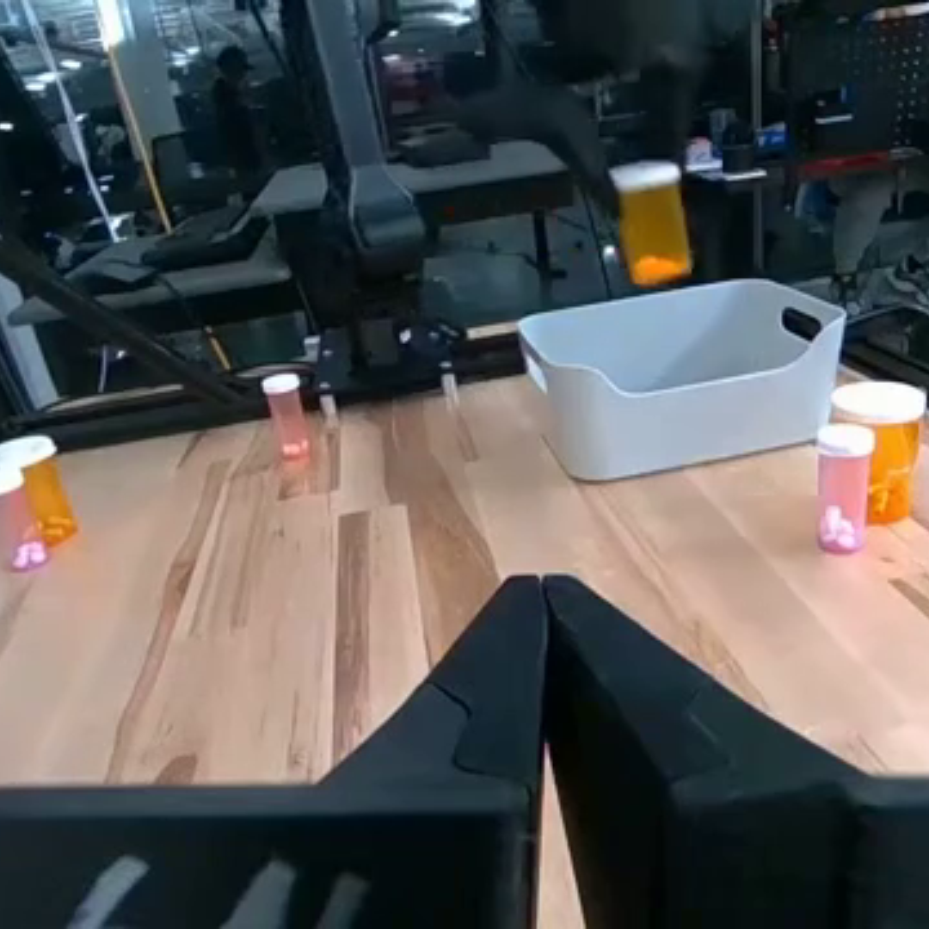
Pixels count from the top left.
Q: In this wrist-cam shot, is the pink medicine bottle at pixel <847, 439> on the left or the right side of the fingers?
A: right
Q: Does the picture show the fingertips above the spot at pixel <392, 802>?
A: yes
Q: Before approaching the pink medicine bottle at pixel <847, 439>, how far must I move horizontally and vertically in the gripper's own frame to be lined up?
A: right: 174 mm, down: 76 mm
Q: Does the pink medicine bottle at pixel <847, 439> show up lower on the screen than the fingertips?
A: no
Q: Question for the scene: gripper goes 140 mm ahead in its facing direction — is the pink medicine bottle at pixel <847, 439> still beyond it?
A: yes
